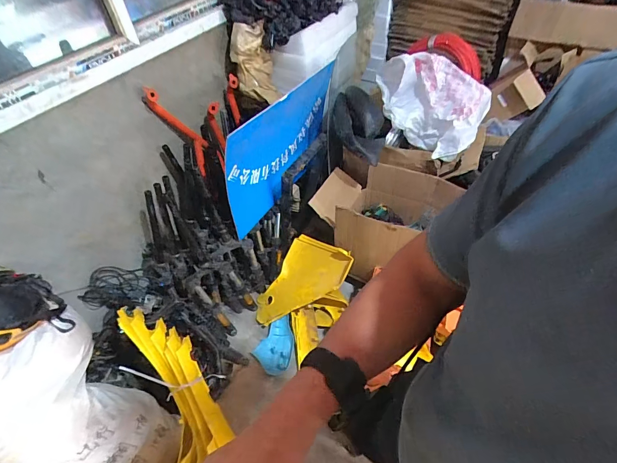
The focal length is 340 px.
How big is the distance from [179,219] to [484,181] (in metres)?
1.10

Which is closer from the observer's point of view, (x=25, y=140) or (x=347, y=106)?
(x=25, y=140)

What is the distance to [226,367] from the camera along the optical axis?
1.33 metres

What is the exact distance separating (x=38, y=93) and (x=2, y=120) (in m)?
0.11

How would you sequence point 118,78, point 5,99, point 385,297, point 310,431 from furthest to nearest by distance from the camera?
1. point 118,78
2. point 5,99
3. point 385,297
4. point 310,431

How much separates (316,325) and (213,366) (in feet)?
1.40

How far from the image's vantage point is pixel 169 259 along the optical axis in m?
1.26

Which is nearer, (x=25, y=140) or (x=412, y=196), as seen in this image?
(x=25, y=140)

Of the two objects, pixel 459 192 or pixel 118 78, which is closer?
pixel 118 78

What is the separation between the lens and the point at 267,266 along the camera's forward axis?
1501mm

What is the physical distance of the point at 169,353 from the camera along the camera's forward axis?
35.83 inches

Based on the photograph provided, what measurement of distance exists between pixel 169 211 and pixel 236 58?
1.978ft

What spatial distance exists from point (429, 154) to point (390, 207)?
0.27 m

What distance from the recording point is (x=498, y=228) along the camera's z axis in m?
0.24

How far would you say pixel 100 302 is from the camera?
3.972ft

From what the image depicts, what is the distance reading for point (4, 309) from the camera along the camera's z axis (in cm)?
89.4

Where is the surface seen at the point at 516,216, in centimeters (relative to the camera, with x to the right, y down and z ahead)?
(14.1, -1.0, 23.4)

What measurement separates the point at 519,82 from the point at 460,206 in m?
1.41

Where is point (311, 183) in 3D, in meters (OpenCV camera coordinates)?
(0.015, -0.223, 1.615)

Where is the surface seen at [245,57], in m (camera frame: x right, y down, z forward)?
(-0.229, -0.635, 1.257)

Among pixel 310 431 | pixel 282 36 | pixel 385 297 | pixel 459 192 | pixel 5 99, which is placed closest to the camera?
pixel 310 431

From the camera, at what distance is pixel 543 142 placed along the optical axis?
0.757ft

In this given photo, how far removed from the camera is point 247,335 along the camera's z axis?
144.8 cm
